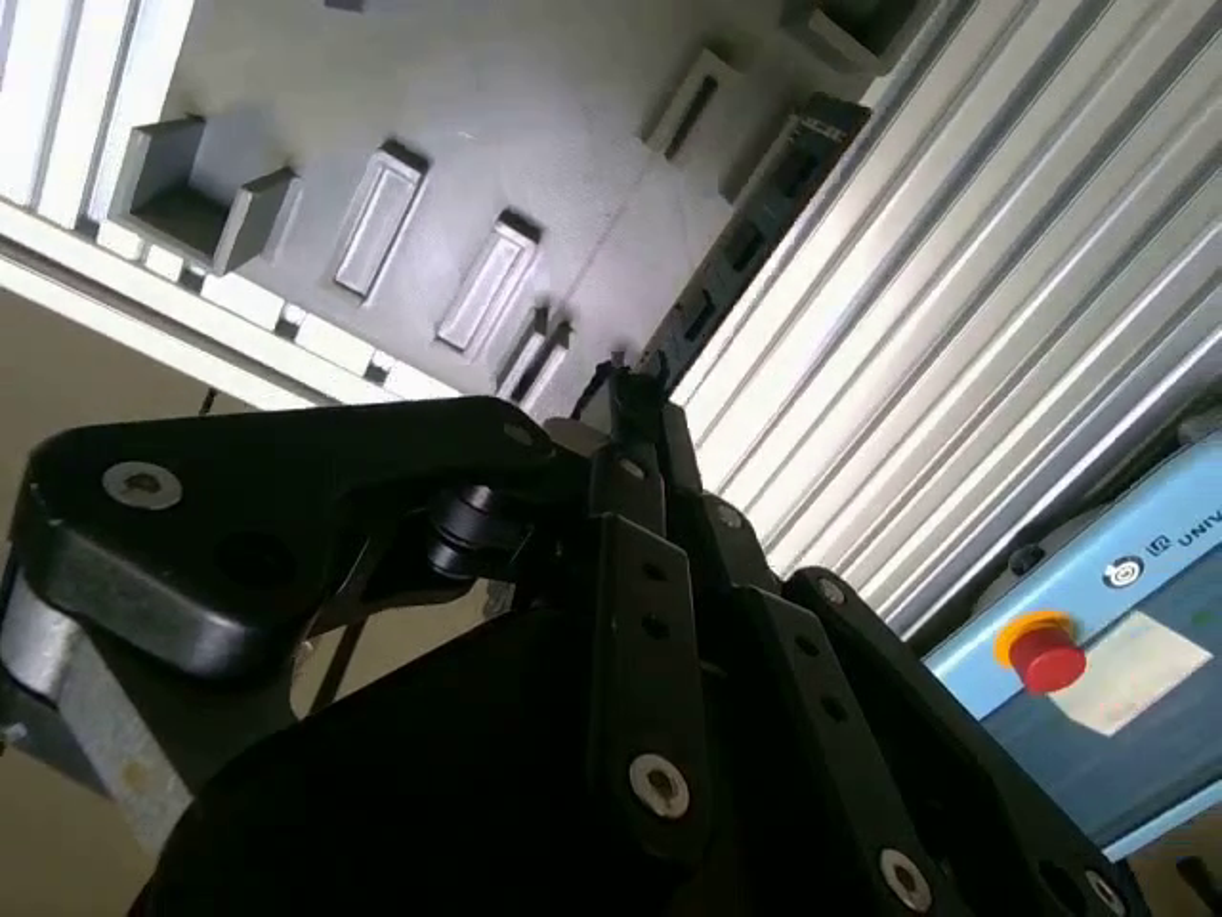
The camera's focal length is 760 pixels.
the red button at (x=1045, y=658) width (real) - 2.6cm
